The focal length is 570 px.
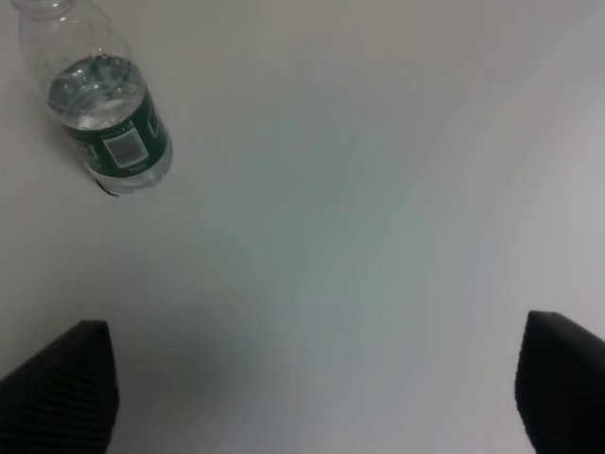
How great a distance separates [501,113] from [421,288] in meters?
0.155

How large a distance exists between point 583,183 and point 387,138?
0.136 metres

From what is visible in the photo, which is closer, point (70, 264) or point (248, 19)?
point (70, 264)

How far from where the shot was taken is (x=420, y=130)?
41.8 centimetres

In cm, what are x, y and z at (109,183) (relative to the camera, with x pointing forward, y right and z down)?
(38.8, -13.0, -3.2)

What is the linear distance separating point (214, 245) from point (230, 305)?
4.5 centimetres

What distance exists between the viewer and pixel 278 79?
17.55 inches

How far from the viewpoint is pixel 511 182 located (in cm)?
39.4

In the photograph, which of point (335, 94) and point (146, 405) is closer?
point (146, 405)

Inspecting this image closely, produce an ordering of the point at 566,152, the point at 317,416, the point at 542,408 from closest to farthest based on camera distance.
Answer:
the point at 542,408 < the point at 317,416 < the point at 566,152

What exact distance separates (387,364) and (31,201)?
26.6 cm

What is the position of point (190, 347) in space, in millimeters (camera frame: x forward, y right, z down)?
(347, -67, 71)

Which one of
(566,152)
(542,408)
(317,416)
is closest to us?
(542,408)

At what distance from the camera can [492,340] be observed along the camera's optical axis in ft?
1.122

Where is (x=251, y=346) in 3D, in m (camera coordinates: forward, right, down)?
(0.345, -0.029, 0.070)

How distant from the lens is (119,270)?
373 millimetres

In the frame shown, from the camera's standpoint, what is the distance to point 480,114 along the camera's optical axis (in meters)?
0.422

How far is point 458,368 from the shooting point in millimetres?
335

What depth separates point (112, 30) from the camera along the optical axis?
33.3 centimetres

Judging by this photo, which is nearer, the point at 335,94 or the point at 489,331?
the point at 489,331

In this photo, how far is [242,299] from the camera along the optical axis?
36.0cm

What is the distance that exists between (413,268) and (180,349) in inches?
6.09

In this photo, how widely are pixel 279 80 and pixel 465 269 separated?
203mm
